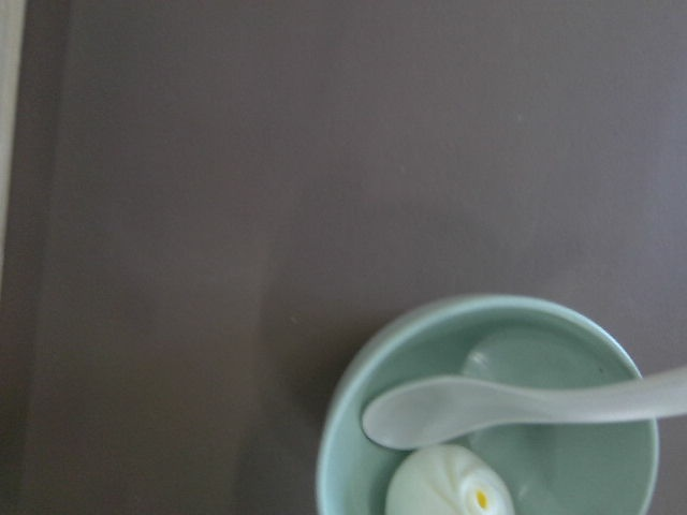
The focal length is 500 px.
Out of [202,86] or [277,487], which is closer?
[202,86]

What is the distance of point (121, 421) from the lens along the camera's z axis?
0.22m

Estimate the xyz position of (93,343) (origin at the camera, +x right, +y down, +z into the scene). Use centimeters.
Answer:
(-10.6, 3.6, 21.2)

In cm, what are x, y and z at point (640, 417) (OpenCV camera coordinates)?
(11.5, 6.2, 19.3)

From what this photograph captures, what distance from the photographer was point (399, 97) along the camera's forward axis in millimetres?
211

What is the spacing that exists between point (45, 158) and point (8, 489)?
146mm

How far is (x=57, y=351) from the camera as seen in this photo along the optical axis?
211mm

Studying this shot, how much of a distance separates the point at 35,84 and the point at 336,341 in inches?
6.31

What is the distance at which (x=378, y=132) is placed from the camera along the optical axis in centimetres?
21.3

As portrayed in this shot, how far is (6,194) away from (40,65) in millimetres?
52

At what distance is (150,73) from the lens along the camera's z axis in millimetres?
197

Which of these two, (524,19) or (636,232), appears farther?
(636,232)

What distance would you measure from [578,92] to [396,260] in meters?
0.11

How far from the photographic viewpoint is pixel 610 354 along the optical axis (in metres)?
0.20

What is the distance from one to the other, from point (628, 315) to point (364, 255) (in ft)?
0.45

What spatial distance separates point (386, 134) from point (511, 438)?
5.63 inches

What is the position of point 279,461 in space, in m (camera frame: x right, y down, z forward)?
(-0.030, 0.094, 0.232)

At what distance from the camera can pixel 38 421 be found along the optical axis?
8.43 inches

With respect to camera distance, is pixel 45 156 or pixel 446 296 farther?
pixel 446 296

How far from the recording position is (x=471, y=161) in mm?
221

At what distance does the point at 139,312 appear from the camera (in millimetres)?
213
